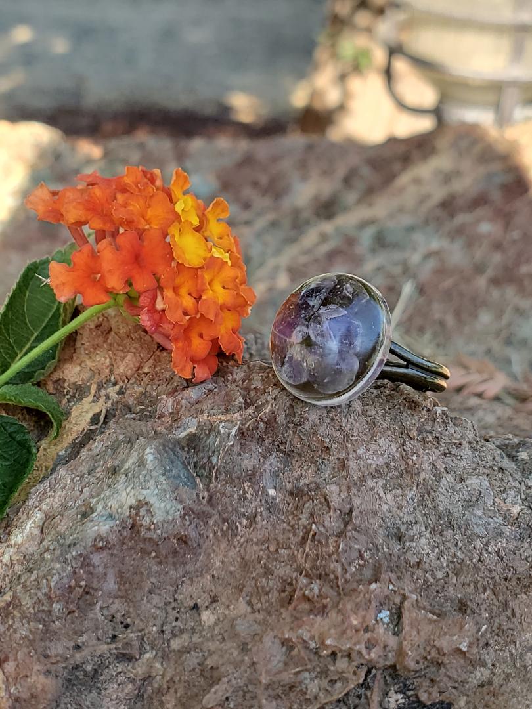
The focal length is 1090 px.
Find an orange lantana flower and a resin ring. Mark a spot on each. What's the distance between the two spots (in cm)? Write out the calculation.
Orange lantana flower: pixel (155, 262), depth ≈ 14.4 cm
Resin ring: pixel (342, 343), depth ≈ 14.7 cm
Offset across the image ≈ 2.7 cm
Depth offset = 14.7 − 14.4 = 0.3 cm
Straight-line distance = √(offset across the image² + depth offset²) = √(2.7² + 0.3²) = 2.7 cm
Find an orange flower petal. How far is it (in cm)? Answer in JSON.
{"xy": [221, 289], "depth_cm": 14.8}
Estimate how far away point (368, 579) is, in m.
0.14
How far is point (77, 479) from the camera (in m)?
0.15
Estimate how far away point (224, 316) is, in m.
0.15
